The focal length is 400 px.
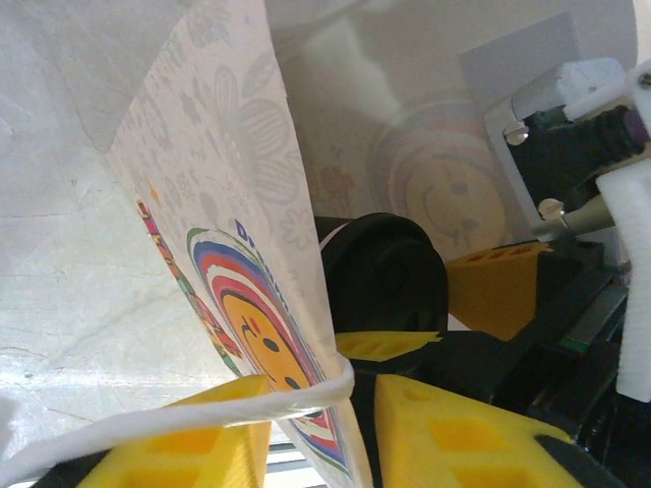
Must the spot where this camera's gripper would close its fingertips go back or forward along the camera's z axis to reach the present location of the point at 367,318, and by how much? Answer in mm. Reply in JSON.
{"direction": "forward", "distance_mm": 68}

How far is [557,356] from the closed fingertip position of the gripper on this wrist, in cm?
5.7

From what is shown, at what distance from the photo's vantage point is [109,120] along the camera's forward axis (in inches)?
11.08

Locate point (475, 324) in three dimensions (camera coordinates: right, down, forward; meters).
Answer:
(0.075, 0.038, 0.192)

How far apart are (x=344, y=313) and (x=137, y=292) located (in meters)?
0.207

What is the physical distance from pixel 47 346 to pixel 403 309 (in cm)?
24.8

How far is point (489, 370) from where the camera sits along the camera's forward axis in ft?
0.305

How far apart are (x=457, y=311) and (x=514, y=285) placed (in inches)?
1.40

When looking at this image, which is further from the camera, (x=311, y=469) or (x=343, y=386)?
(x=311, y=469)

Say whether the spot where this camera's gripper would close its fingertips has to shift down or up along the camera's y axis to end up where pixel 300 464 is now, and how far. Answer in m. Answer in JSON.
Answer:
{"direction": "down", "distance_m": 0.179}

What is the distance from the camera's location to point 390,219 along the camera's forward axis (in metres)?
0.176

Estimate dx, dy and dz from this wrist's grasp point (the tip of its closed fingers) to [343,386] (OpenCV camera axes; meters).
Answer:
(0.005, -0.002, 0.001)

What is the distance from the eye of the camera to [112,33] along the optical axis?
10.94 inches

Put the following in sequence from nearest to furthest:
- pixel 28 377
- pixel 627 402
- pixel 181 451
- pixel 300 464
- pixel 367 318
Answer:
pixel 181 451 → pixel 627 402 → pixel 367 318 → pixel 28 377 → pixel 300 464

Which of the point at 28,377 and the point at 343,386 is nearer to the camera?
the point at 343,386

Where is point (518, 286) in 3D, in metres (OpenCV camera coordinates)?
(0.084, 0.017, 0.169)

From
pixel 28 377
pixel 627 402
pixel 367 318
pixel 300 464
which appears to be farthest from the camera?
pixel 300 464

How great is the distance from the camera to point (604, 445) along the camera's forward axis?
0.095m

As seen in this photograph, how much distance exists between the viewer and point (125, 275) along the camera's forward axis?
295 mm

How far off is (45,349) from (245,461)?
27.4 centimetres

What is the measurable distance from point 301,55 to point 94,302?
0.859 feet

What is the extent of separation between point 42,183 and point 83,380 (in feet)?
0.465

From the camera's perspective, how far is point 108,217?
0.939 feet

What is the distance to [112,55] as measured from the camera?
0.279 meters

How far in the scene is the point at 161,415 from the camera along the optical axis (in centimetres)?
7.0

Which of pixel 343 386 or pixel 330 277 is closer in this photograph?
pixel 343 386

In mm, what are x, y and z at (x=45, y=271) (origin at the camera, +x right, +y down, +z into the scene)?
(-186, 18, 269)
